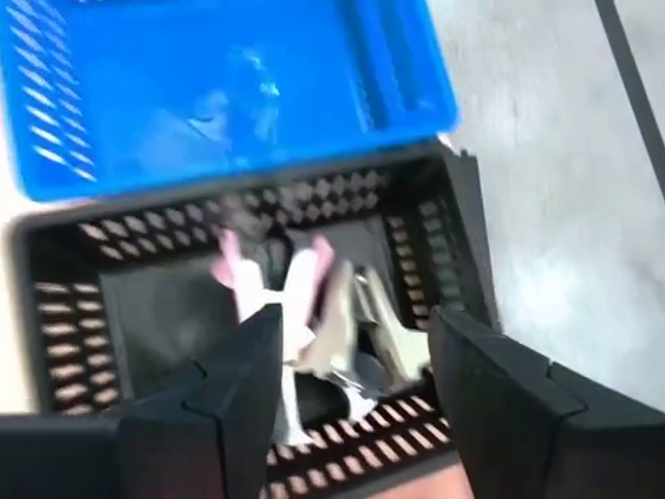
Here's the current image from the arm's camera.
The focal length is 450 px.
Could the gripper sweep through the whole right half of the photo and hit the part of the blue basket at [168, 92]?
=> No.
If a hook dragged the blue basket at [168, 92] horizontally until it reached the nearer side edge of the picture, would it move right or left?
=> Left.
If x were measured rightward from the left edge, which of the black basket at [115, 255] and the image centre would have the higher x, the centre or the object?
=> The centre.
